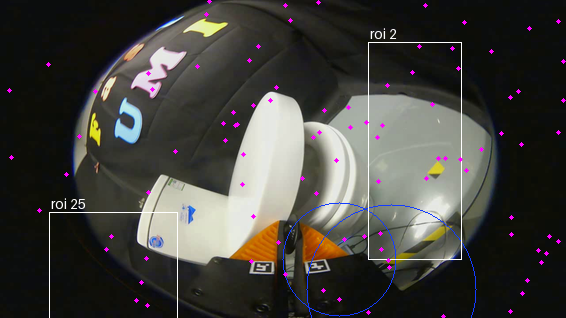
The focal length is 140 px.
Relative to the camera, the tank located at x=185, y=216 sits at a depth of 36.0 cm.
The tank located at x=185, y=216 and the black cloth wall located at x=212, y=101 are 63.3 cm apart.
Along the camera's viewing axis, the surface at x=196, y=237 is 31.6 cm out.
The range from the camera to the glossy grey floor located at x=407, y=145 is 36.7 cm.
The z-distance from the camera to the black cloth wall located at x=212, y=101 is 65.0 cm.
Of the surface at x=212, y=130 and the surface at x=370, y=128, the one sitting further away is the surface at x=212, y=130.
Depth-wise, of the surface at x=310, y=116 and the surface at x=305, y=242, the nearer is the surface at x=305, y=242.
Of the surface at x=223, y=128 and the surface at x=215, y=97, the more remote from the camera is the surface at x=223, y=128.
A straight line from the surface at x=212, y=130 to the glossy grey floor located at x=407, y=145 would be 91.7 cm long.
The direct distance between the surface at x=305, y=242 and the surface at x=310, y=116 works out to 85.6 cm.
